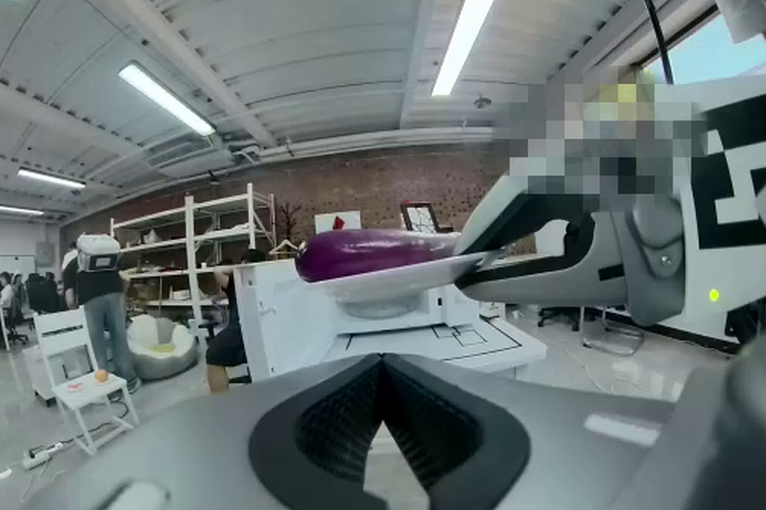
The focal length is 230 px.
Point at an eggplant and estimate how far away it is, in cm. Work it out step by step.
Location: (328, 255)
Endpoints: (373, 229), (380, 270)
Size in pixels = sqrt((380 - 373)^2 + (270 - 229)^2) = 42 px
True size: about 3.1 cm
Distance from the camera = focal length * true size / size in pixels = 230 * 3.1 / 42 = 17.0 cm
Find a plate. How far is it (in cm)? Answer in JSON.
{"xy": [395, 283], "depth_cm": 15.4}
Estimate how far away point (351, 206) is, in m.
3.210
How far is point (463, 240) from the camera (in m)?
0.150
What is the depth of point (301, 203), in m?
3.161
